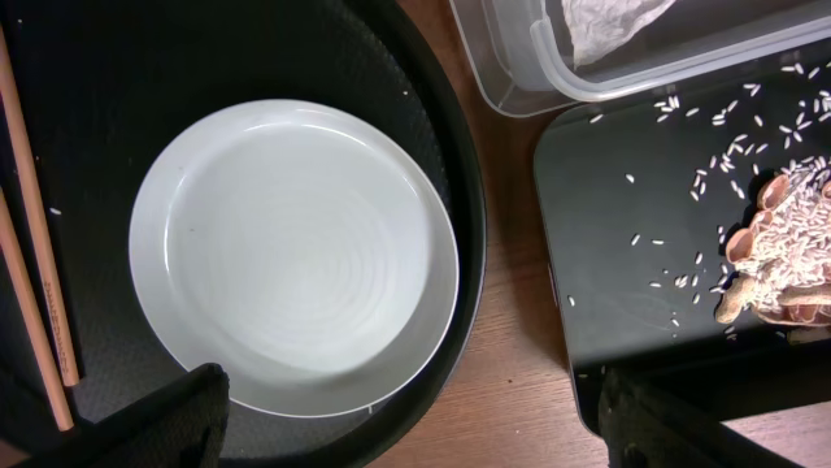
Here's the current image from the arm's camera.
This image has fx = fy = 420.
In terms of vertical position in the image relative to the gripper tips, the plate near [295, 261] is further up.
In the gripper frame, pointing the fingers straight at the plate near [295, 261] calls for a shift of 7.1 centimeters left and 5.0 centimeters down.
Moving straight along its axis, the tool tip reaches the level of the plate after 15.2 centimeters.
